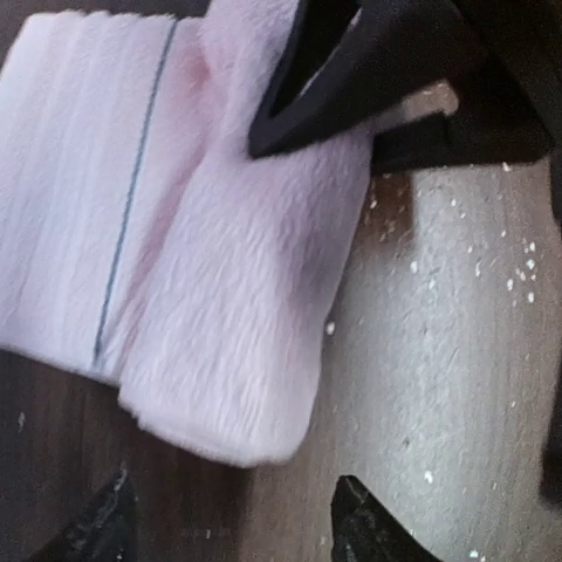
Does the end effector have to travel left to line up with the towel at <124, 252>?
yes
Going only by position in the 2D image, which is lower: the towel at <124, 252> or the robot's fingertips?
the robot's fingertips
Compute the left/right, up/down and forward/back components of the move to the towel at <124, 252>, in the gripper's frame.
1.6 in to the left, then 1.7 in up, then 2.8 in forward
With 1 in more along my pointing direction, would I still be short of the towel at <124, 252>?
yes
